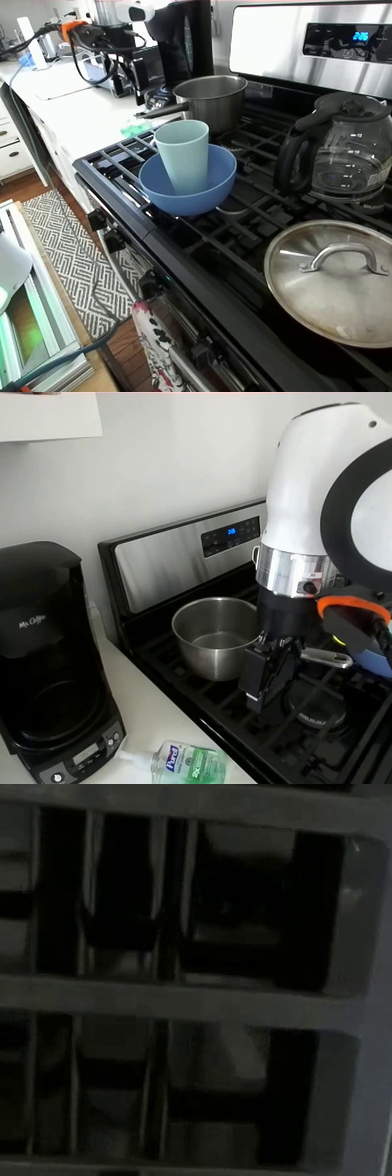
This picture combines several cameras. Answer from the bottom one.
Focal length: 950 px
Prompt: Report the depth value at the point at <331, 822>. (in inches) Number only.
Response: 9.5

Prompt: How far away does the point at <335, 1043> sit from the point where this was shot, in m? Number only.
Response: 0.266

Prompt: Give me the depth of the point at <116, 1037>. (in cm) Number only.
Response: 29.4

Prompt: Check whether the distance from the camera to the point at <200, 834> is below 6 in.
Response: no

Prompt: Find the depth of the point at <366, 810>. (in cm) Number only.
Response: 24.6

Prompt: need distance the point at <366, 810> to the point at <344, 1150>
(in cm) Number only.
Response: 9.6

